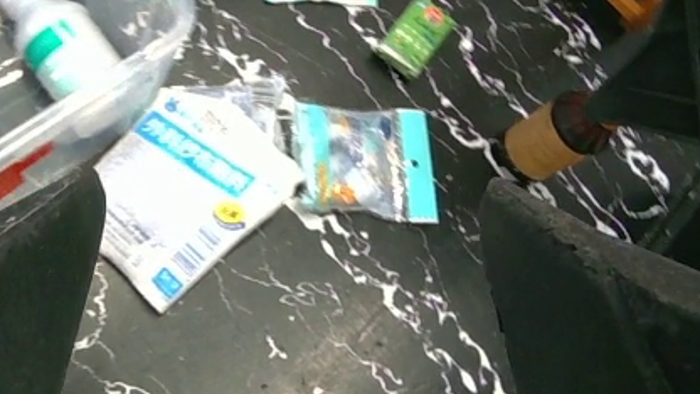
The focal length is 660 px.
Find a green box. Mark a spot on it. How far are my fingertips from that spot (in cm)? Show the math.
Where the fingertips would meet: pixel (287, 194), depth ≈ 14.9 cm
Green box: pixel (413, 34), depth ≈ 46.7 cm
Forward = object depth − fingertip depth = 46.7 − 14.9 = 31.8 cm
Right of the fingertips ≈ 8.5 cm
Down from the fingertips ≈ -7.3 cm
Distance = √(forward² + right² + down²) = √(31.8² + 8.5² + (-7.3)²) = 33.7 cm
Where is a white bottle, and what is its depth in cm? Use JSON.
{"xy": [56, 34], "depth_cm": 35.7}
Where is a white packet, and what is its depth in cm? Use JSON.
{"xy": [190, 182], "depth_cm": 37.3}
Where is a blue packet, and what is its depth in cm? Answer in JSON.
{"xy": [367, 160], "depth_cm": 42.8}
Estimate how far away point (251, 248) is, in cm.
39.6
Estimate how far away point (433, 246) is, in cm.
43.5
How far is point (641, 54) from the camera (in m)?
0.351
